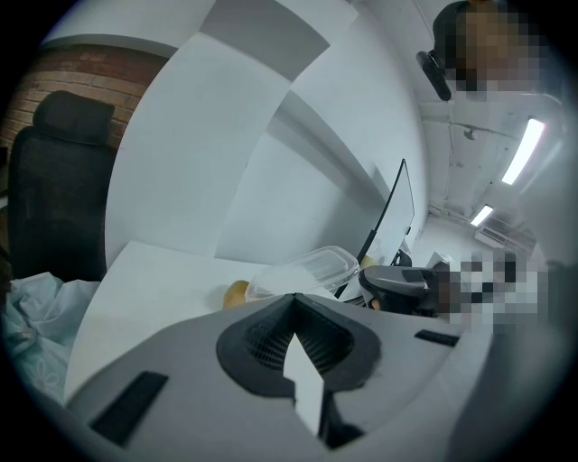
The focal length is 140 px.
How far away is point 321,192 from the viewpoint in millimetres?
867

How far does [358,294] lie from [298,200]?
220.8cm

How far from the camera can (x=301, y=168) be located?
0.729 metres

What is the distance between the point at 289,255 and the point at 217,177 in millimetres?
683

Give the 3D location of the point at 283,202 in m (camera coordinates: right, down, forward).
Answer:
(-0.042, -0.142, 0.750)

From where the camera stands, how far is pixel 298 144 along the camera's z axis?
2.186 ft

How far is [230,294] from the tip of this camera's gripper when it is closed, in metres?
0.265

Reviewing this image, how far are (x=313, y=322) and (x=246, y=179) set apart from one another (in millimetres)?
638

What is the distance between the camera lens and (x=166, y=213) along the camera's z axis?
0.332 meters

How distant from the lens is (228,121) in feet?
1.088

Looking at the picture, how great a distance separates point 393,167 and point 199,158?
4.614 ft

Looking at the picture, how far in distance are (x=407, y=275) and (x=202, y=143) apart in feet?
1.772

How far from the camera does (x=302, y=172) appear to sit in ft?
2.447

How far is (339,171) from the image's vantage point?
88.6cm

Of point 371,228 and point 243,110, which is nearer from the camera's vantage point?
point 243,110

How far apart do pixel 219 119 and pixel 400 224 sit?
155.2 cm

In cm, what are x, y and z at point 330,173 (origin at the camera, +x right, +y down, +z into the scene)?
(26.2, -36.1, 85.0)

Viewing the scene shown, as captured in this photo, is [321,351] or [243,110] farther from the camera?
[243,110]

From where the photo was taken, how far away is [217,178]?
0.381 m

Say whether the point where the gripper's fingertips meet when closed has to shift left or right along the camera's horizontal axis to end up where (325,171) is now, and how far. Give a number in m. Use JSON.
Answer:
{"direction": "right", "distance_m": 0.217}

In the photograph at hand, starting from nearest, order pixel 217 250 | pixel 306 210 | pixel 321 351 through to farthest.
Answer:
pixel 321 351
pixel 217 250
pixel 306 210

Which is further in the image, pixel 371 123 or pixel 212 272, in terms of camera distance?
pixel 371 123

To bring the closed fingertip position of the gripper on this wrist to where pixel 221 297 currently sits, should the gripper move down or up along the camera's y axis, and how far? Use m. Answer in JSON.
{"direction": "down", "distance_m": 0.130}

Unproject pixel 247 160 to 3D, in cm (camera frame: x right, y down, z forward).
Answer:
(-14.0, -22.3, 40.9)

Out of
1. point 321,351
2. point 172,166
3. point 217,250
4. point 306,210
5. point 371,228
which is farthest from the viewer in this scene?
point 371,228

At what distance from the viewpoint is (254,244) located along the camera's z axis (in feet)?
2.454

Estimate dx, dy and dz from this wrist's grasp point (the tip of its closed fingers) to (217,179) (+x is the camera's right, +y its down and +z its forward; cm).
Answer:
(-23.7, -20.6, 27.2)
